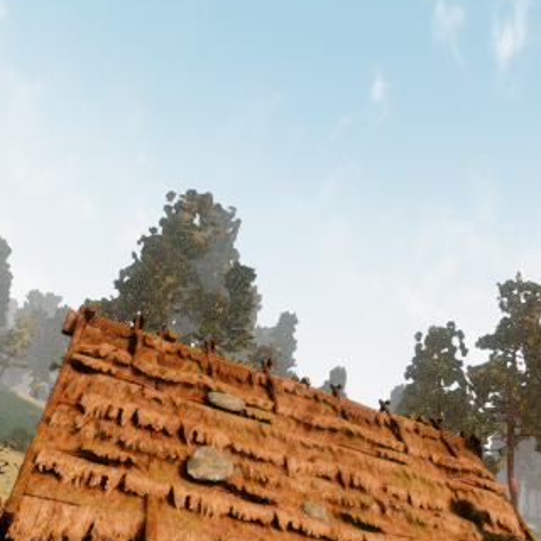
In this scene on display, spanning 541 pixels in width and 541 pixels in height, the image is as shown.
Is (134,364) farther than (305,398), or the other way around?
(305,398)

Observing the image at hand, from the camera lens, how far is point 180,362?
13541 millimetres

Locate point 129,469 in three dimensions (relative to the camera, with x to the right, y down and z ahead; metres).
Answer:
(-2.53, 3.62, 9.47)

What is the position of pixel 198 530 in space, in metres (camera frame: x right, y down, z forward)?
(-1.22, 4.47, 8.92)

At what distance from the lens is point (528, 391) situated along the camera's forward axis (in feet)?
193

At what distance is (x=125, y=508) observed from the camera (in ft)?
28.4

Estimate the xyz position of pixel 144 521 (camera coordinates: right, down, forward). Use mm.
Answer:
(-2032, 4104, 8472)

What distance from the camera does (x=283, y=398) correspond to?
14228mm

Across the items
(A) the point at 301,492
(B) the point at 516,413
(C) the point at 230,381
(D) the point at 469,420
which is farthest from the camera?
(B) the point at 516,413

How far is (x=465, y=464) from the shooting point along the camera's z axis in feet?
49.7

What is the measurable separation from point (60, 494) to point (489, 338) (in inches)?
2507

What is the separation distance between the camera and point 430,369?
206 feet

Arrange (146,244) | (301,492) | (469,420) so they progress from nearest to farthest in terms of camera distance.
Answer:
(301,492)
(469,420)
(146,244)

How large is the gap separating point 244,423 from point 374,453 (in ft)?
12.6

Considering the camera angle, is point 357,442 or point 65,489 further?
point 357,442

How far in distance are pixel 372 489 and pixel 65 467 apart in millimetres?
6899

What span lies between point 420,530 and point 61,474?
7785 millimetres

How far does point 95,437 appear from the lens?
9.86 m

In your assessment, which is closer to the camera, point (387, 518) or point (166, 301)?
point (387, 518)

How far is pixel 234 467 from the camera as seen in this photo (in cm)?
1068

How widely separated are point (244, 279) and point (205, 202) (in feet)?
50.1

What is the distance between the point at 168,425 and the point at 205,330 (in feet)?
187

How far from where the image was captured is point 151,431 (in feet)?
35.3
